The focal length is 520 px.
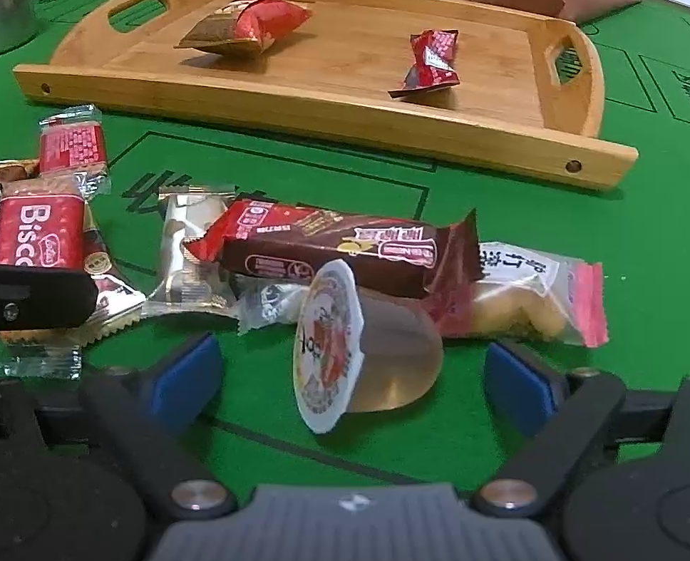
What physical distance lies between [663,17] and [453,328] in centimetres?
71.4

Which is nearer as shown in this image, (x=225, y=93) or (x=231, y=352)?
(x=231, y=352)

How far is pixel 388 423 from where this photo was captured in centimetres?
15.7

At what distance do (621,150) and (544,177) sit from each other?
0.043m

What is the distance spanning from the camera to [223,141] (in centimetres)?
27.1

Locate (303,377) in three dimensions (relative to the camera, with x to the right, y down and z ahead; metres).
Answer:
(-0.012, 0.028, 0.150)

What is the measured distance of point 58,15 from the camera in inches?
18.23

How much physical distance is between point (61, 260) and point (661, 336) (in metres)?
0.224

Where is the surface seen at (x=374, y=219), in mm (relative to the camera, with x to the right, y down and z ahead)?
(10, -20, 173)

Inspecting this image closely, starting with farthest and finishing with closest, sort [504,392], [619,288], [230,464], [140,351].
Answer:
[619,288] > [140,351] > [230,464] > [504,392]

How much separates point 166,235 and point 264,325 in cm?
5.9

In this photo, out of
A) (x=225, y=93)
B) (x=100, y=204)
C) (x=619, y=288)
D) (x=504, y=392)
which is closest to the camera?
(x=504, y=392)

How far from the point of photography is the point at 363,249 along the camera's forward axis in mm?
160

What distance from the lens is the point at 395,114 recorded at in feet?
0.809

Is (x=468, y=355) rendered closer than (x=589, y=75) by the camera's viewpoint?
Yes

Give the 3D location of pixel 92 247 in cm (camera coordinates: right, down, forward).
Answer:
(-9.8, -1.0, 18.9)

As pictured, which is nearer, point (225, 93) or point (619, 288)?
point (619, 288)

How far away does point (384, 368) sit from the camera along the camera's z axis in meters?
0.123

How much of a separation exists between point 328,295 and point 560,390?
0.061m

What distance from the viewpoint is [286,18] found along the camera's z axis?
33.1 centimetres

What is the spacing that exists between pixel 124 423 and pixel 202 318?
0.353ft

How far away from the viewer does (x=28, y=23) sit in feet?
1.292

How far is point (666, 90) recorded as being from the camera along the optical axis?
14.85 inches
